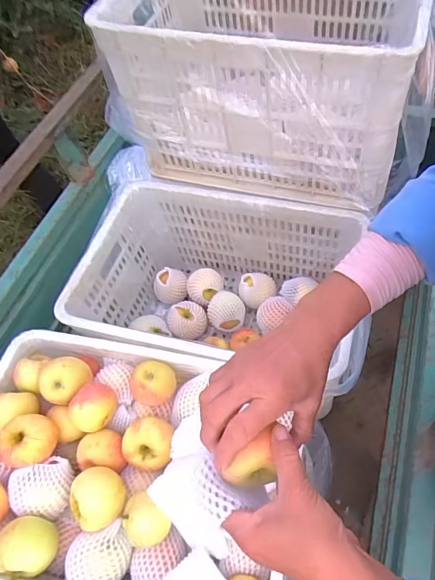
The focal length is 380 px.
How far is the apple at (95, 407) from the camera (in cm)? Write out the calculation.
Edges: (109, 386), (76, 428)
Real size ≈ 8.5 cm
Size in pixels = √((109 - 76)² + (428 - 386)²) = 53 px
Depth = focal length · real size / size in pixels = 380 · 8.5 / 53 = 60.9 cm
